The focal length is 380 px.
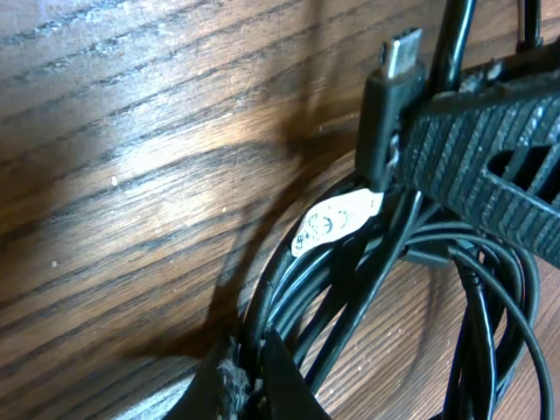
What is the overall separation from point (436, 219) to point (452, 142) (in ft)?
0.14

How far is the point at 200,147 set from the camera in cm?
8.3

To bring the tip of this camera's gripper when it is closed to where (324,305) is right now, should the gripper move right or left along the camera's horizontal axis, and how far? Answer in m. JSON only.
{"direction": "right", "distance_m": 0.019}

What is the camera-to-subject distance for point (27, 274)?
6.8 cm

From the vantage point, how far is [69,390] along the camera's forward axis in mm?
76

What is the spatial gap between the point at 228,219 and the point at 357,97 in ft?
0.17

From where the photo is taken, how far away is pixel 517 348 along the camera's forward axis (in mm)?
141

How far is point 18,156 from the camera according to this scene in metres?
0.06

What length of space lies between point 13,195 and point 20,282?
0.02 m

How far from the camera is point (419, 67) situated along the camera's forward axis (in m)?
0.07

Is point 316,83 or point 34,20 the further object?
point 316,83

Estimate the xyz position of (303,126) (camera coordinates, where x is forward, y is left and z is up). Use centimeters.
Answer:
(9.9, -0.6, 2.2)

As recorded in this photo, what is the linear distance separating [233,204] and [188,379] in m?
0.05

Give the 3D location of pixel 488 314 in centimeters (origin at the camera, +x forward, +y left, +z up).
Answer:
(13.6, -7.2, -3.6)

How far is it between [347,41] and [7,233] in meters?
0.09

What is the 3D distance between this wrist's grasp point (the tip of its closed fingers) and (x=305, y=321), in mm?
19

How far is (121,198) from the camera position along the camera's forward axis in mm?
75

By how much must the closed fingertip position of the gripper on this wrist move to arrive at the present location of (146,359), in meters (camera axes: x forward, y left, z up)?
(-0.009, 0.024, -0.001)

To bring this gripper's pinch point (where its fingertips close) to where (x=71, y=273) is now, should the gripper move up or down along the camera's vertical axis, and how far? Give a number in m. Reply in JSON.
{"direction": "up", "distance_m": 0.021}

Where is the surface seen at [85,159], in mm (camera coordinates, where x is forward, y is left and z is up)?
(70, 37, 10)

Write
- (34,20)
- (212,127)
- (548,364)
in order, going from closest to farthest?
(34,20)
(212,127)
(548,364)

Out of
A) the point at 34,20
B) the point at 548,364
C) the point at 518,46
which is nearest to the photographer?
the point at 34,20

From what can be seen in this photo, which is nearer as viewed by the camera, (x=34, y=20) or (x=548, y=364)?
(x=34, y=20)

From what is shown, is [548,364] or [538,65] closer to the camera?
[538,65]

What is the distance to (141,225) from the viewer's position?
0.08 m

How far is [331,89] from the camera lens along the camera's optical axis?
10.3 centimetres
